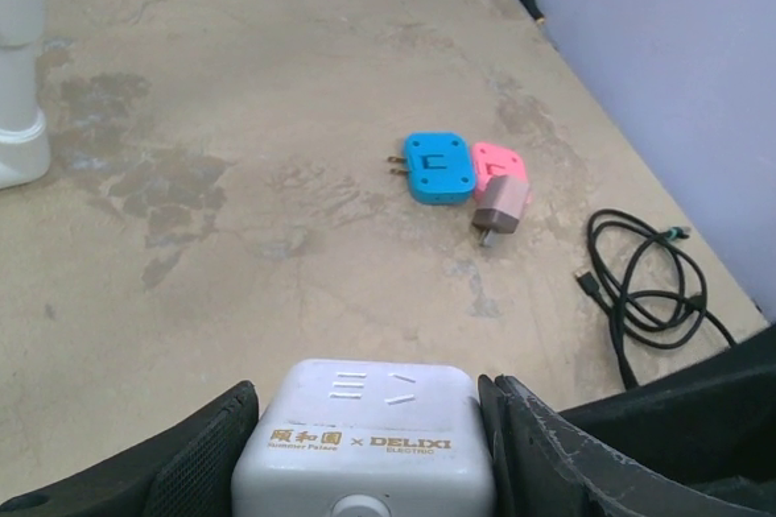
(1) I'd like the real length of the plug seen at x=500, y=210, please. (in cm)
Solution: Somewhere around 6.2 centimeters.
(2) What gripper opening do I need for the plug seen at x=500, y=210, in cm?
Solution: 3.6 centimeters, roughly.
